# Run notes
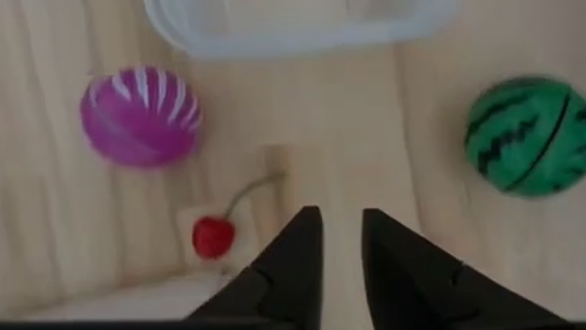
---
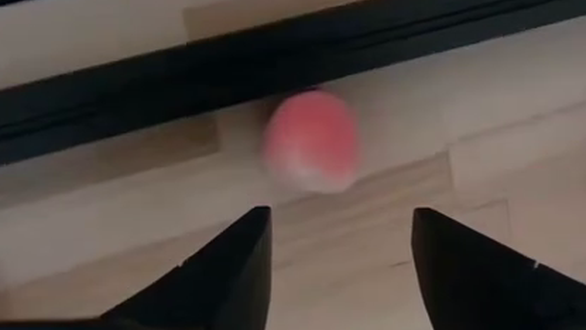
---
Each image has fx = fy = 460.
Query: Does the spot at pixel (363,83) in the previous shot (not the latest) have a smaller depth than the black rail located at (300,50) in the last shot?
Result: Nope.
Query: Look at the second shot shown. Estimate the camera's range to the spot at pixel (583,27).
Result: 15.2 cm.
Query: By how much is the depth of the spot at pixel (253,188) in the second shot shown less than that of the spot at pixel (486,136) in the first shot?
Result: 6.3 cm.
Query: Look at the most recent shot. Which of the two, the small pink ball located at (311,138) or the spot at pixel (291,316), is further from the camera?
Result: The spot at pixel (291,316).
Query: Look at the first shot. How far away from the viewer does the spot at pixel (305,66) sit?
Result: 26.1 cm.
